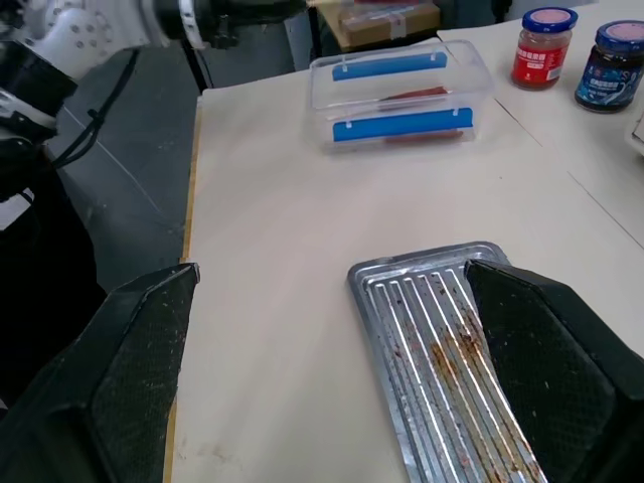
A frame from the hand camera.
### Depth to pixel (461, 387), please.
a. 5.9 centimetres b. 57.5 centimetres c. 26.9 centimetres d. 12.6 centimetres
c

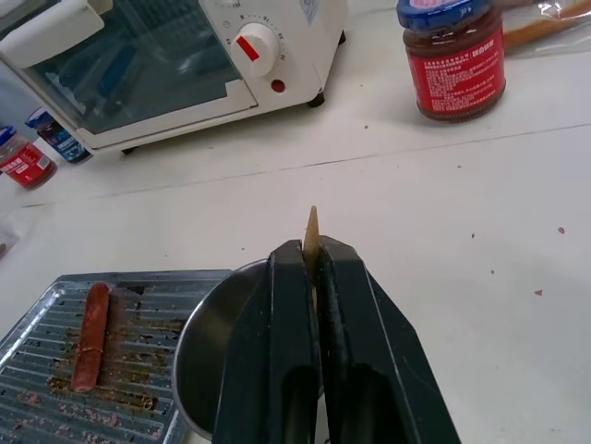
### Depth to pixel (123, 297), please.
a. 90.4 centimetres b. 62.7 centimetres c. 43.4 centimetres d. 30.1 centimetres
d

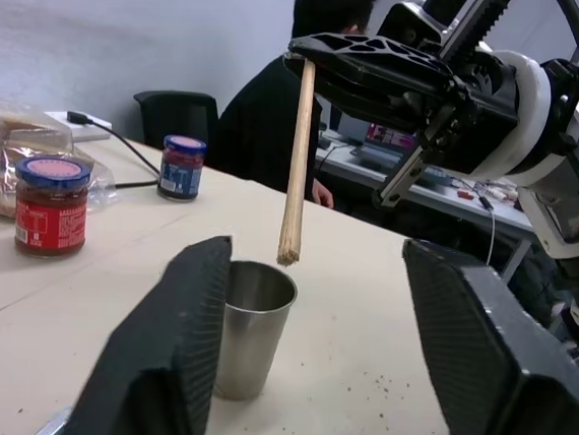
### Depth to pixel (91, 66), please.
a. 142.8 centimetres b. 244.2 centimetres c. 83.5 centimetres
c

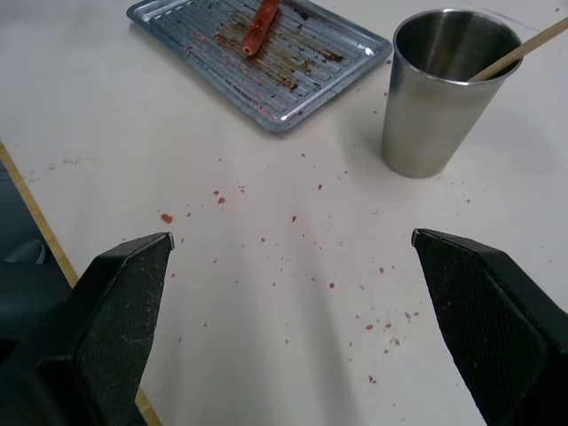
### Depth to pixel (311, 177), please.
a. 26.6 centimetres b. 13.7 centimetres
a

